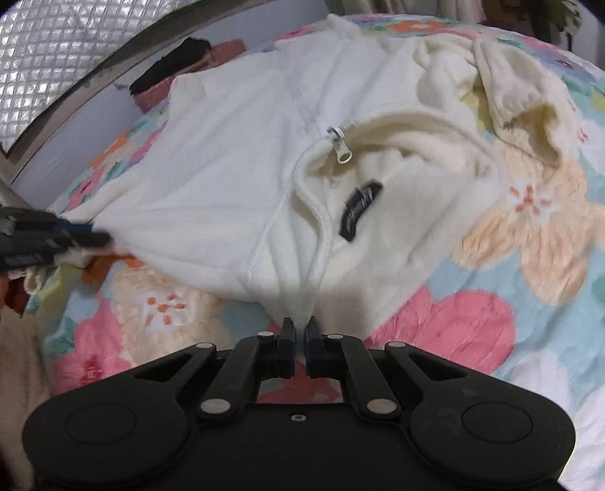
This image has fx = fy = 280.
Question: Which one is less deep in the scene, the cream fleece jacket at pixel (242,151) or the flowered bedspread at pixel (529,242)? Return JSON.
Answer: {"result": "flowered bedspread"}

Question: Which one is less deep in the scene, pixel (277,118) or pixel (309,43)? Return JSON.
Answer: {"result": "pixel (277,118)"}

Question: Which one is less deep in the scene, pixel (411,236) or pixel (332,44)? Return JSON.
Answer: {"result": "pixel (411,236)"}

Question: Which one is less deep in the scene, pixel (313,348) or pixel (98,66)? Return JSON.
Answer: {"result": "pixel (313,348)"}

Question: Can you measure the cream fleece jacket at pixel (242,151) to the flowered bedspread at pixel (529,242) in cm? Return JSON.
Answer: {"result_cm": 28.8}

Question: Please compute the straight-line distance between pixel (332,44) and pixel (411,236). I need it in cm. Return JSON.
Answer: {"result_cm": 48.2}

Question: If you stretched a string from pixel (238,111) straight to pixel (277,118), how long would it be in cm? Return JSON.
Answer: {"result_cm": 9.6}

